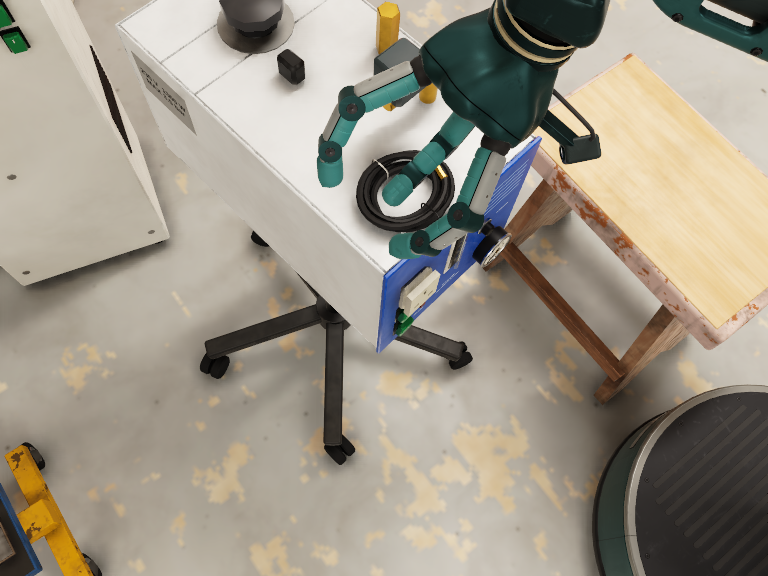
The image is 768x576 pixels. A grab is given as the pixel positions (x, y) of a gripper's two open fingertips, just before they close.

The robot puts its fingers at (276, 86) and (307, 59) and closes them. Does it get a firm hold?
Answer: Yes

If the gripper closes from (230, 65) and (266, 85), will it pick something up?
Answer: No

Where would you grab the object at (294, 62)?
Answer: [[277, 83], [306, 62]]

